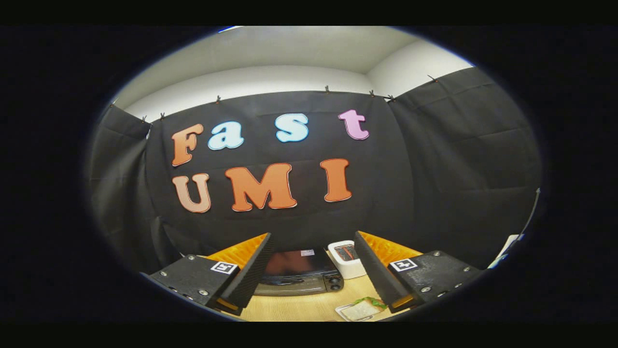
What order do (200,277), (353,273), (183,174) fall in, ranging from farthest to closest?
(183,174) → (353,273) → (200,277)

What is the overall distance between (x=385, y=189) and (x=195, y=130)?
4.138 ft

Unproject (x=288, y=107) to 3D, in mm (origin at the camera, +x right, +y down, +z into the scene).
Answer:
(-144, -498, 837)

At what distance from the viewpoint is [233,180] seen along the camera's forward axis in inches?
30.22

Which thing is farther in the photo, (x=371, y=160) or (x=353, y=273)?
(x=371, y=160)

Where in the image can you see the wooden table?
(299, 306)

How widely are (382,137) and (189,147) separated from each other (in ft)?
4.023

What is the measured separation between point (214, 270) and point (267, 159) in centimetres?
78.6

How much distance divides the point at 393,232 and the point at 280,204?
772 mm

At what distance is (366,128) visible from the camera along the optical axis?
92.0 centimetres

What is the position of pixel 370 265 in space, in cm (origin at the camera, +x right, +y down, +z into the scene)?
(4.2, 7.2, 9.6)

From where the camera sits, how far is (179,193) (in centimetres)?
69.4

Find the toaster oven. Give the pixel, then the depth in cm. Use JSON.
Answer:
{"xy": [299, 272], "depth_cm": 42.5}

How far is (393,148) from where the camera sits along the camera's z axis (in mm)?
944

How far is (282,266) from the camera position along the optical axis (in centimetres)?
47.3

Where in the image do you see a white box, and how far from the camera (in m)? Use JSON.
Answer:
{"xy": [349, 265], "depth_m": 0.469}

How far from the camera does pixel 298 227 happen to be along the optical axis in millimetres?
824

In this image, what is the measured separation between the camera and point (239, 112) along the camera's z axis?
78.2 cm

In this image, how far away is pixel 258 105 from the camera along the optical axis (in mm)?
804

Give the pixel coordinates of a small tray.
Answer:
(344, 311)

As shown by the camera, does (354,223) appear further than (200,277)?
Yes
